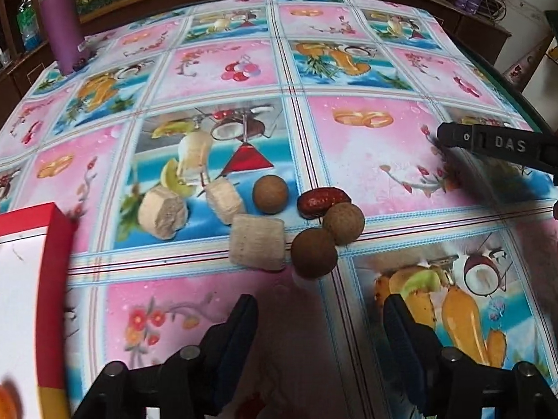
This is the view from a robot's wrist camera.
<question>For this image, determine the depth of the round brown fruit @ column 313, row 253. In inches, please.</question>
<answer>5.0in</answer>
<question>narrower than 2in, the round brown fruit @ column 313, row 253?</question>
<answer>yes</answer>
